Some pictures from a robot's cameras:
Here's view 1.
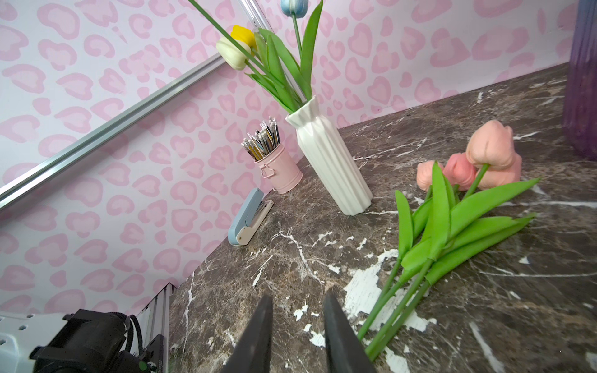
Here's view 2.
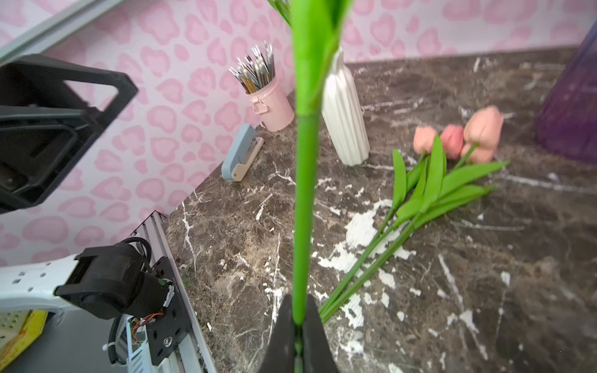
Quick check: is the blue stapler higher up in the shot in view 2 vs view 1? yes
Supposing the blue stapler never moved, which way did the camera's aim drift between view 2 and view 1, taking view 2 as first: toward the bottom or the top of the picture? the top
